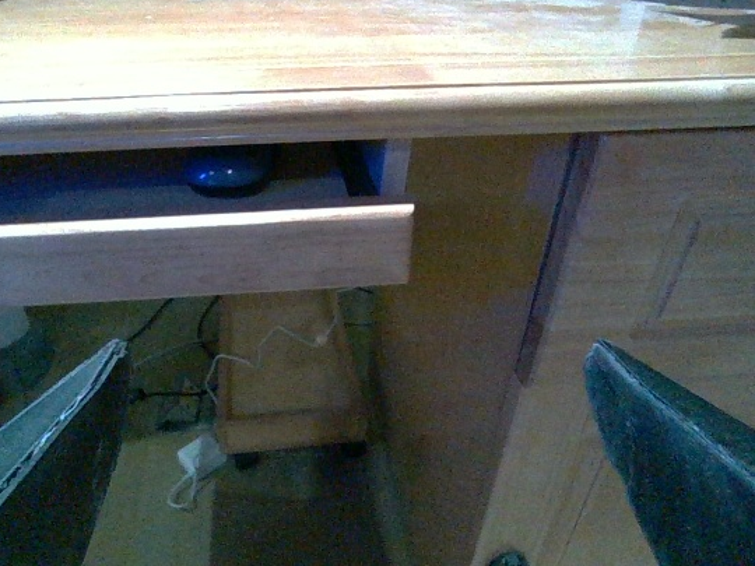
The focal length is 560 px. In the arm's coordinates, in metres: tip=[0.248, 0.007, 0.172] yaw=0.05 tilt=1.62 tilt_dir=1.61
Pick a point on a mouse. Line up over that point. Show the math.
Mouse: pixel (234, 171)
Spot straight below the gripper: (351, 413)
Offset right in the image ≈ -0.048 m
Offset up in the image ≈ 0.199 m
Image right, in the arm's axes = (cos(yaw), sin(yaw)) = (cos(0.05), sin(0.05)) = (0.999, 0.050)
Image up, in the arm's axes = (-sin(yaw), cos(yaw)) = (-0.050, 0.999)
Move = offset right × image right + offset up × image up = -0.048 × (0.999, 0.050) + 0.199 × (-0.050, 0.999) = (-0.058, 0.196) m
Target = tip + move = (0.248, 0.007) + (-0.058, 0.196) = (0.190, 0.203) m
Distance to move = √((-0.058)² + 0.196²) = 0.204 m
Lined up to begin with (within 0.02 m)? 0.204 ≥ 0.02, so no
